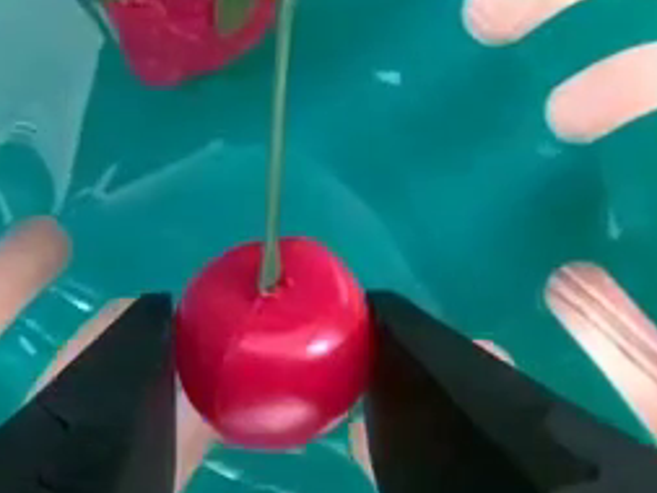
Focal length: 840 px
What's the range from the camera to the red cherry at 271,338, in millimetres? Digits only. 94
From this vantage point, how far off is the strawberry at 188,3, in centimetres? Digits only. 13.6
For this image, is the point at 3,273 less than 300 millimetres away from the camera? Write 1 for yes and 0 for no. 1
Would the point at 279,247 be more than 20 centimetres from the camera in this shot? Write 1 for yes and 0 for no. 0
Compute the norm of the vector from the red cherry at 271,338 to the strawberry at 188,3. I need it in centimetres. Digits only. 6.8
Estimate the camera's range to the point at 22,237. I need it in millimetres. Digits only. 171
